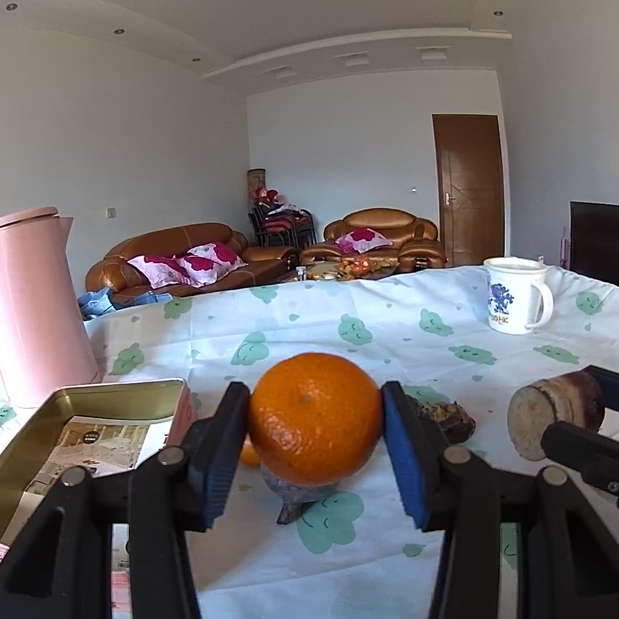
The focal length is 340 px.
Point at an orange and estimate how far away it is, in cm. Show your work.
Position in the image: (316, 409)
Edges: (248, 419), (382, 419)
Size in pixels = 382 − 248 = 134 px
Physical size ≈ 4.2 cm
Depth = focal length × physical size ÷ size in pixels = 340 × 4.2 ÷ 134 = 10.7 cm
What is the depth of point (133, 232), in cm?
276.4
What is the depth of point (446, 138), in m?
3.77
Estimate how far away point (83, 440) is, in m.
0.25
